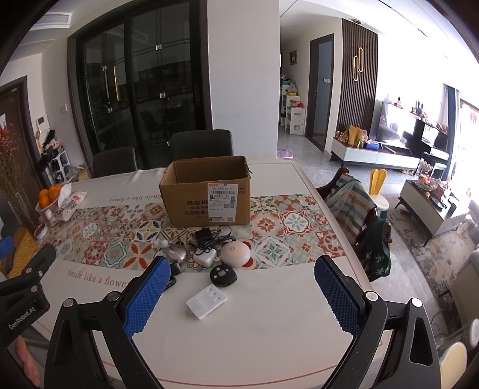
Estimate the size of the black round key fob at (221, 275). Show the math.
Real size: about 5.6 cm
Edge pixels: (211, 282), (233, 269)
Apparent size = sqrt((233 - 211)^2 + (282 - 269)^2) = 26 px
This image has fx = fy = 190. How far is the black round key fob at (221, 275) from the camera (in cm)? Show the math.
Distance from the camera = focal length * real size / apparent size = 190 * 5.6 / 26 = 40.9 cm
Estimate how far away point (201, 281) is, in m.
0.391
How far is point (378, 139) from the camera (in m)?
2.318
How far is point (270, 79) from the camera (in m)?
1.298
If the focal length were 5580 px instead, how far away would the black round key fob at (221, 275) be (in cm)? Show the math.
Distance from the camera = focal length * real size / apparent size = 5580 * 5.6 / 26 = 1201.8 cm
